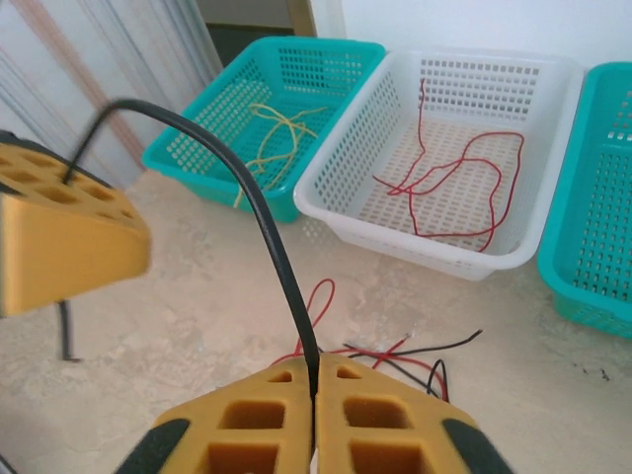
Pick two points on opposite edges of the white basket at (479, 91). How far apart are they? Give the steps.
Real size ≈ 27.0 cm
Edge pixels: (340, 116), (556, 181)
Size in the image = √((556 − 340)² + (181 − 116)²) = 226 px
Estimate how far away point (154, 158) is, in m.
0.581
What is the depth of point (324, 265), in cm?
52.0
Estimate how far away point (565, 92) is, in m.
0.482
